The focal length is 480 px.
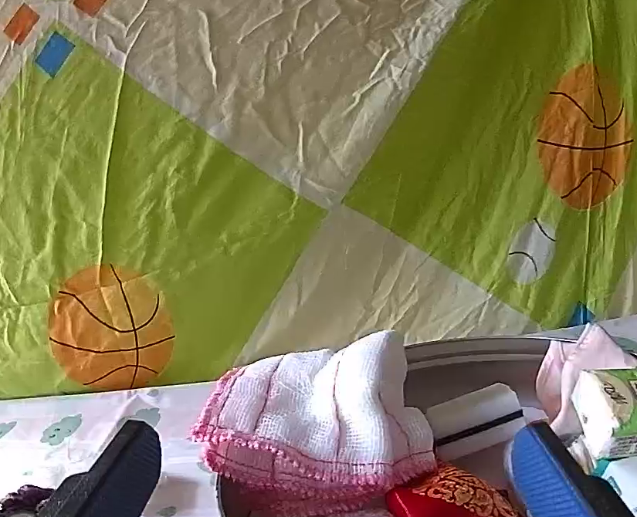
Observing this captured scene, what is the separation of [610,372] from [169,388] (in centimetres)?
42.5

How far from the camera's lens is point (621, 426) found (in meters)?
0.186

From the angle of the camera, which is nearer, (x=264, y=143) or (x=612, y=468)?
(x=612, y=468)

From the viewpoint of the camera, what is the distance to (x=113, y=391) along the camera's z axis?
488 millimetres

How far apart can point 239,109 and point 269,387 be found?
273 millimetres

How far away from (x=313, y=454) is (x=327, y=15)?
388 millimetres

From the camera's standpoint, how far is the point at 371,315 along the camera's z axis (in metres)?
0.498

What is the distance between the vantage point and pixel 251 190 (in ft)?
1.454

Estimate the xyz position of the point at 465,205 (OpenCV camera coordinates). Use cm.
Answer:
(15.3, -5.7, 48.2)

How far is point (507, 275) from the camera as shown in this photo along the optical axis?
1.600 feet

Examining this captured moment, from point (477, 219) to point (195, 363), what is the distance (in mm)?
338

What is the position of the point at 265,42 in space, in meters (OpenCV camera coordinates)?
(-0.051, -0.208, 0.420)

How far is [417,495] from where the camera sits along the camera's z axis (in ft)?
0.651

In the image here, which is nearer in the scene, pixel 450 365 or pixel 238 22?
pixel 450 365

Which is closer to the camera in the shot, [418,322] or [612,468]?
[612,468]

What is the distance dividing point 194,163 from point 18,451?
33.3cm

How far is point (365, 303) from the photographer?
1.624 ft

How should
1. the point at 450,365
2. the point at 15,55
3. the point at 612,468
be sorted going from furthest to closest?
the point at 15,55, the point at 450,365, the point at 612,468

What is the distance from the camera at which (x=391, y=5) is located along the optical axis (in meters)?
0.424

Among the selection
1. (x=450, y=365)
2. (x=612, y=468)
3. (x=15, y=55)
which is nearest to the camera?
(x=612, y=468)

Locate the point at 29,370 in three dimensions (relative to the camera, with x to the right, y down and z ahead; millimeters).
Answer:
(-337, 123, 467)

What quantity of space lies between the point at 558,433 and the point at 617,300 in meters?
0.330

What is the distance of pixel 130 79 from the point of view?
415 mm
